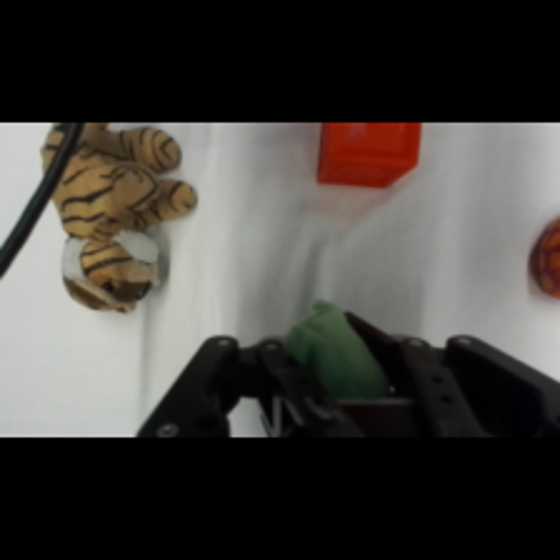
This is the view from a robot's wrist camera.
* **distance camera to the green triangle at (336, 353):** 125 millimetres
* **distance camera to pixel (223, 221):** 240 millimetres
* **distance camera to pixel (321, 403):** 80 millimetres
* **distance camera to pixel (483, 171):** 234 millimetres
